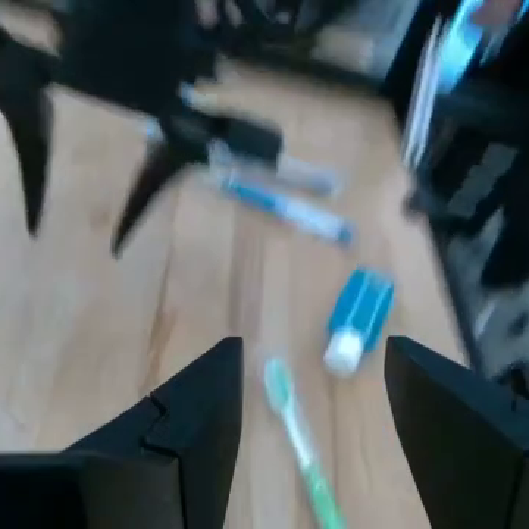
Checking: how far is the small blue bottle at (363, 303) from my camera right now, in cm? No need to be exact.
I'd estimate 34 centimetres.
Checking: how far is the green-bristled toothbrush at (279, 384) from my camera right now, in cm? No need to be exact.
I'd estimate 30 centimetres.
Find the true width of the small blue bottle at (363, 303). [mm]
Best guess: 36 millimetres.
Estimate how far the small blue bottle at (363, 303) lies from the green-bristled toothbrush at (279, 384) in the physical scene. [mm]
About 89 millimetres apart.
